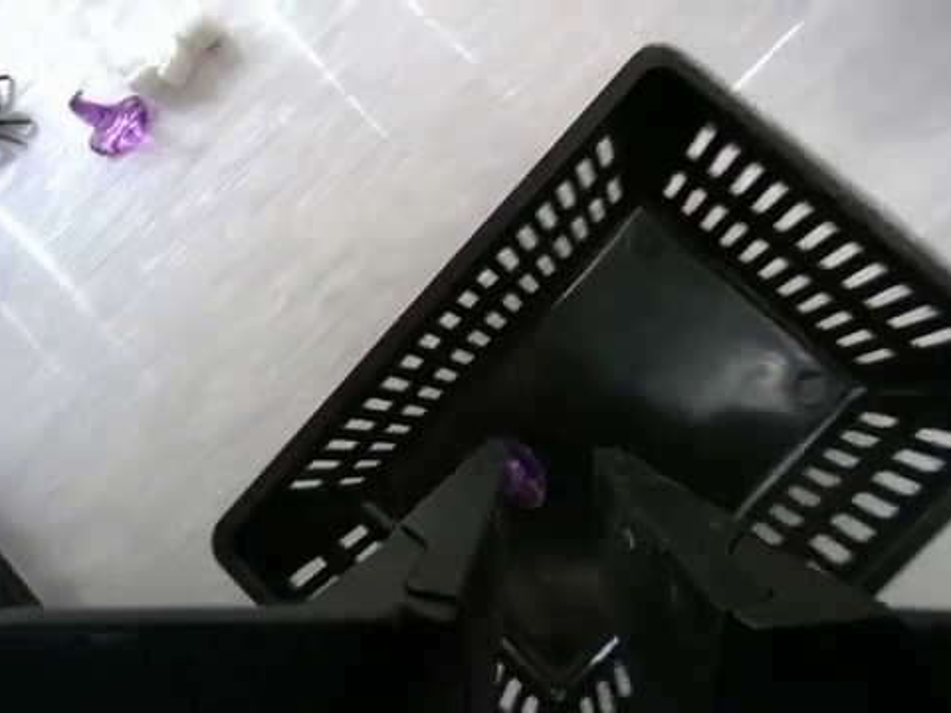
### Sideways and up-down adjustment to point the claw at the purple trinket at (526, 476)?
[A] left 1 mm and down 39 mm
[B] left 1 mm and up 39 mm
[A]

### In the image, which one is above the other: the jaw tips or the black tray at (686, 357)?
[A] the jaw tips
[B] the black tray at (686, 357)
[B]

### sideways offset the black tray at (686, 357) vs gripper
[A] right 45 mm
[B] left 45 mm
[A]

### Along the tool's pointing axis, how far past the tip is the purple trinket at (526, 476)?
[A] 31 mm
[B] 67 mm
[B]

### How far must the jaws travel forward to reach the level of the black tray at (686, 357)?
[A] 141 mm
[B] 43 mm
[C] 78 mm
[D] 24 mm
[C]

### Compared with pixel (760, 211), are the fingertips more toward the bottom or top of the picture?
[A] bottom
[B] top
[A]

